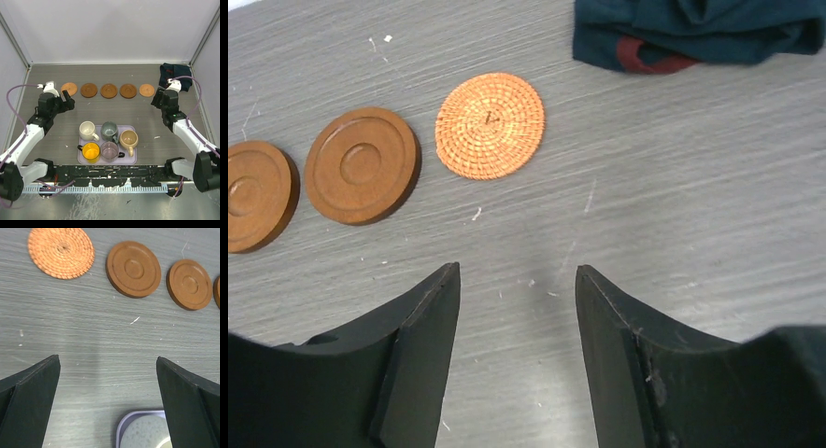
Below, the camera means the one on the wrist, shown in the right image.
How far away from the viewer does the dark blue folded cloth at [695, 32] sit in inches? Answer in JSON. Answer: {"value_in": 10.2}
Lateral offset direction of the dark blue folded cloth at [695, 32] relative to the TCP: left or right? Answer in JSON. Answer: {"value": "right"}
